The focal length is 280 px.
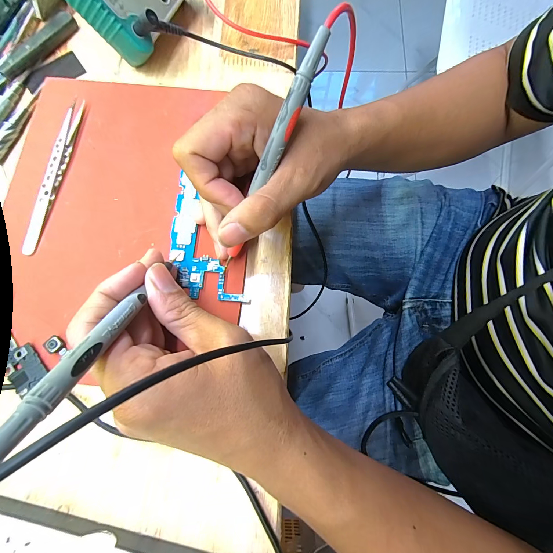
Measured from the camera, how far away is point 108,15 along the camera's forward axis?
21.1 centimetres

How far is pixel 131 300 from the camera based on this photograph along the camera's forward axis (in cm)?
14.2

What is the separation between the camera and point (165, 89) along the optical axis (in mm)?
245

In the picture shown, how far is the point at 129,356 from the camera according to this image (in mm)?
124

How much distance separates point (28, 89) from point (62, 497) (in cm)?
33.0

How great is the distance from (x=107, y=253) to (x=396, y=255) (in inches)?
12.81

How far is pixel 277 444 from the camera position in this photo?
140 mm

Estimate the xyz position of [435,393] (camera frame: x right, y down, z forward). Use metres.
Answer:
(0.137, 0.101, 0.242)

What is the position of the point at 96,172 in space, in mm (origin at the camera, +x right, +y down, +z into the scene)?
(-145, -84, 227)

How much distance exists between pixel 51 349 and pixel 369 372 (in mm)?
342

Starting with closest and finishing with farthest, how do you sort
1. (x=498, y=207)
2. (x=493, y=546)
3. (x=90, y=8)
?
(x=493, y=546) → (x=90, y=8) → (x=498, y=207)

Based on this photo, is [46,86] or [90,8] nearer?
[90,8]

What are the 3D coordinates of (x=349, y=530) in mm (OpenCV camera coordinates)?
(37, 127, 141)

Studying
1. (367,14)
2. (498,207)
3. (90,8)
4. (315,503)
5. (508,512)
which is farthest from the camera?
(367,14)

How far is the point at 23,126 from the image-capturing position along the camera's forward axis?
0.240m

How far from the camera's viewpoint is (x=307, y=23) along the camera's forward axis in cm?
136.9

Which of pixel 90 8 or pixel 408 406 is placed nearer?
pixel 90 8

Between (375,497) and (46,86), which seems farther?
(46,86)

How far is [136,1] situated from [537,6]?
3.110 feet

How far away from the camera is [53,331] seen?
196mm

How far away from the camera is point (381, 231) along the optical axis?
0.355 meters

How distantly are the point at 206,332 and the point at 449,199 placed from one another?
1.206 ft

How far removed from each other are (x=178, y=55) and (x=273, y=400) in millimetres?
306
